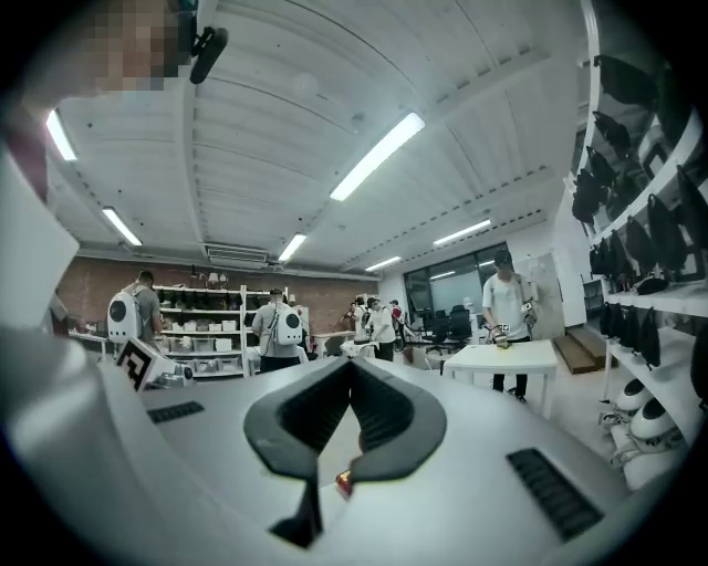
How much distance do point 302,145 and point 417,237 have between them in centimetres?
280.4

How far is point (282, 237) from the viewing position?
326.0cm

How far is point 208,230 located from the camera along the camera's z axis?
8.315ft

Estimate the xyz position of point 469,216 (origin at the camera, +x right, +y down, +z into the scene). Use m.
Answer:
(2.308, -1.200, 2.803)

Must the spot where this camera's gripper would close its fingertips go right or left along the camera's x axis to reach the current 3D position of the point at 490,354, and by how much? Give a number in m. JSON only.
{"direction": "right", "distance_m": 1.157}

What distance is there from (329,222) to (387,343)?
2.496 metres

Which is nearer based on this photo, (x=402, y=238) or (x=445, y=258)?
(x=402, y=238)

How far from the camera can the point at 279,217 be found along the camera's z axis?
2.618 metres

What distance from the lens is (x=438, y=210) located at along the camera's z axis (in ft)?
9.188

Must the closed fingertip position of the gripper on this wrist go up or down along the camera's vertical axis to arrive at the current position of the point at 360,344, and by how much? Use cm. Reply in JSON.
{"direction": "down", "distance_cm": 112.4}

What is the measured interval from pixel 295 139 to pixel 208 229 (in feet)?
8.180

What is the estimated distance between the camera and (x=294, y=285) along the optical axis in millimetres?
4516

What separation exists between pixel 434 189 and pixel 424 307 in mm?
3809

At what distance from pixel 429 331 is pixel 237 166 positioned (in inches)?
226.61

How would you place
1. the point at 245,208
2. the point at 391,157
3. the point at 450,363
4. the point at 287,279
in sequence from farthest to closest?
the point at 287,279 → the point at 245,208 → the point at 391,157 → the point at 450,363

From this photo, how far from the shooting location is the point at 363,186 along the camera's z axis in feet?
7.056

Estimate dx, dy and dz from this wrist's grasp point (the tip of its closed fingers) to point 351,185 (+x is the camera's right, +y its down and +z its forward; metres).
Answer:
(-0.014, -1.017, 1.518)

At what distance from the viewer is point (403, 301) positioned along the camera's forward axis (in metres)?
5.347

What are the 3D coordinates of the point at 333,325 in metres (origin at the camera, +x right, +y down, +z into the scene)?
(-0.592, 1.478, 4.866)

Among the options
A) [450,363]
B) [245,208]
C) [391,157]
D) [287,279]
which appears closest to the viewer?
[450,363]

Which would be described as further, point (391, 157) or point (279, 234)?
point (279, 234)

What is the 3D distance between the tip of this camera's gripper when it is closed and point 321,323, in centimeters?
482.7

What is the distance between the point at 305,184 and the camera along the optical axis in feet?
6.541

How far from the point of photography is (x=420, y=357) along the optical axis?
169.0cm

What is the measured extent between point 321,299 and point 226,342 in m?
2.745

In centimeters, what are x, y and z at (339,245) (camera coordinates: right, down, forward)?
(-34.7, -75.2, 402.6)

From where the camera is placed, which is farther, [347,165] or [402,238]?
[402,238]
